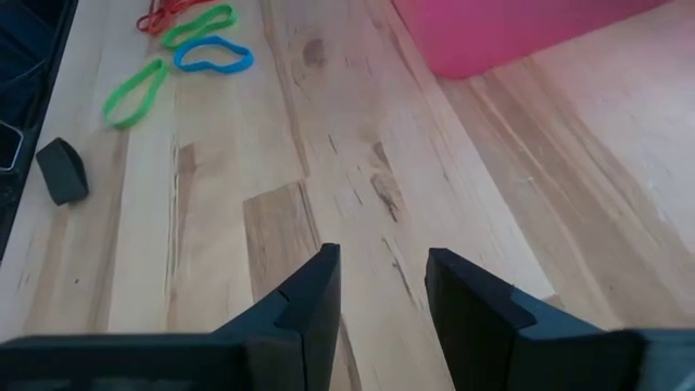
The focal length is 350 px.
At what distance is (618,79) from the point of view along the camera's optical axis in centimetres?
17.8

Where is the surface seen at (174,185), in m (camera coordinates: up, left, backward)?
(0.008, 0.117, -0.229)

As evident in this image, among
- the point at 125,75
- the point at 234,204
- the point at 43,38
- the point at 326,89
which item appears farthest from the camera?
the point at 43,38

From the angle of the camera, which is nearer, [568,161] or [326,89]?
[568,161]

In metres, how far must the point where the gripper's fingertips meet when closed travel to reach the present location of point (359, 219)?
0.072

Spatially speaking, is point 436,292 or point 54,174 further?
point 54,174

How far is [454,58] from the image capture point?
0.213 metres

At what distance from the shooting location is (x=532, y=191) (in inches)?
6.43

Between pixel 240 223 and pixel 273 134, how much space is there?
62mm

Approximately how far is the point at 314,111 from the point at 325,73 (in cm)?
3.3

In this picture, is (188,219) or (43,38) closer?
(188,219)

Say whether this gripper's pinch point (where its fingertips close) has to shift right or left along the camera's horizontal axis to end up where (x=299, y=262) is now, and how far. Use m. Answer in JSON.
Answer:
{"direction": "left", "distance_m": 0.038}

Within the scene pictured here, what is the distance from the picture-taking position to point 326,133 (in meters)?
0.215

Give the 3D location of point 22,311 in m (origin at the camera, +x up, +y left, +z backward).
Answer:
(-0.070, 0.203, -0.214)

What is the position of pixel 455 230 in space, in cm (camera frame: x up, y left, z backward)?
(-1.6, -4.8, -16.5)

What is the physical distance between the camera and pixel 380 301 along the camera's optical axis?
159mm

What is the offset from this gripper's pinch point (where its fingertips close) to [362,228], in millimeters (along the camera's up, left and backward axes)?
(3, 6, -69)

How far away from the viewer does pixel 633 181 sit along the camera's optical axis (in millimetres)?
153

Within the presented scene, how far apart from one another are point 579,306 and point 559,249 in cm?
2.4

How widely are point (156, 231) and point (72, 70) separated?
0.248 metres

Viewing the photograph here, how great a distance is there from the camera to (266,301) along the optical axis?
6.9 centimetres

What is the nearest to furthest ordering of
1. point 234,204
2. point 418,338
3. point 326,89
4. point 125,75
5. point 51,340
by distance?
point 51,340, point 418,338, point 234,204, point 326,89, point 125,75

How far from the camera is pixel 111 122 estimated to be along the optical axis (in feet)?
0.915

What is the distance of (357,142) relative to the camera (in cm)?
20.5

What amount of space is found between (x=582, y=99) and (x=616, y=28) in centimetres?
5.4

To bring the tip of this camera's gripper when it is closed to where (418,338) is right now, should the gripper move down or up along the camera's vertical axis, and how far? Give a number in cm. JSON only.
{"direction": "down", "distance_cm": 4.1}

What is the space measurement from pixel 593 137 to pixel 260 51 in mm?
231
